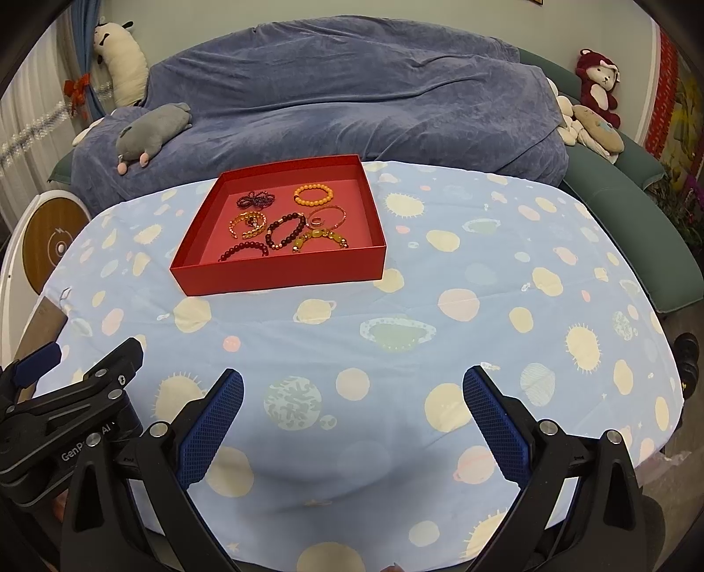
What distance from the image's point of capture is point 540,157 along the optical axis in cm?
81.0

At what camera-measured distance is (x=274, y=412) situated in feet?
0.699

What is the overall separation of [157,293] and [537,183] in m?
0.754

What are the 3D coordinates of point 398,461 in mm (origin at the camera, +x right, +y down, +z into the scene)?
(36, 131, 187)

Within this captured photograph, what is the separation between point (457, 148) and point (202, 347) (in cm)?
96.0

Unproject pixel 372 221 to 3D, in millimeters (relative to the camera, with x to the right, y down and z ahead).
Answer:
(23, -90, 324)

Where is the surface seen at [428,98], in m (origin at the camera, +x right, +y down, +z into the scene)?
(0.335, -0.884, 0.955)

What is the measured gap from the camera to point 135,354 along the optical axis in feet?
0.384

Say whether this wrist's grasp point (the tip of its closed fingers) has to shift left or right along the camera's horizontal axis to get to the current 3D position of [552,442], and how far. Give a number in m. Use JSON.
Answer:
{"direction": "right", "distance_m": 0.057}

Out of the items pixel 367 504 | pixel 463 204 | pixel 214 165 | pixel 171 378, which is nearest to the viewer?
pixel 367 504

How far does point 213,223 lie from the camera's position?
369mm

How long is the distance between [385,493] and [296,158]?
921 mm

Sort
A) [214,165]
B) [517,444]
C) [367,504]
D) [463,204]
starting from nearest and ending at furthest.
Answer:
[517,444] → [367,504] → [463,204] → [214,165]

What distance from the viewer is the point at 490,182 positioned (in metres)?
0.461

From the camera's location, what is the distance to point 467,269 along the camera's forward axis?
1.026 feet

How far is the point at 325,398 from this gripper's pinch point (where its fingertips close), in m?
0.109

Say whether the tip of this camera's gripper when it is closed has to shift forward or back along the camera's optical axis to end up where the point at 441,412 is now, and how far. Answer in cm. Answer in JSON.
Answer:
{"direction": "forward", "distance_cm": 8.2}

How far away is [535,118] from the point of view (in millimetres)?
822

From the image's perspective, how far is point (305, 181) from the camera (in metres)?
0.436

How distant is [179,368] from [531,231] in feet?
1.708

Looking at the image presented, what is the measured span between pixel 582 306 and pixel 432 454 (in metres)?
0.282

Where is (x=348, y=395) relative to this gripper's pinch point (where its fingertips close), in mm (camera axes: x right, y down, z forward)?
(-5, 49, 94)

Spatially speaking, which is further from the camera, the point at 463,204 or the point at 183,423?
the point at 463,204

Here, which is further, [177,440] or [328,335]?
[328,335]

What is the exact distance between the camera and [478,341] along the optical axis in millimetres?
252

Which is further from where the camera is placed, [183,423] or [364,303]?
[364,303]

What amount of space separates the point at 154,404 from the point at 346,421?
197 millimetres
